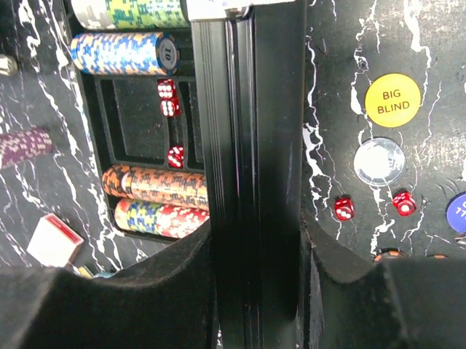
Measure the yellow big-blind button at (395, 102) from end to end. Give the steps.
True span ≈ 4.9 cm
Edges: (374, 81), (411, 118)
Span in pixels = √((411 − 374)² + (118 − 81)²) = 52 px
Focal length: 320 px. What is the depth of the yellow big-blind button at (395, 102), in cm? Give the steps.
Depth = focal length × true span / span in pixels = 320 × 4.9 / 52 = 30.2 cm
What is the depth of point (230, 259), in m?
0.110
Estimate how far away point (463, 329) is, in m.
0.030
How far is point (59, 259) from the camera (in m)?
0.490
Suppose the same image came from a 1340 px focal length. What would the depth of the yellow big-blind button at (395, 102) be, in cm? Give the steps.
Depth = focal length × true span / span in pixels = 1340 × 4.9 / 52 = 126.3 cm
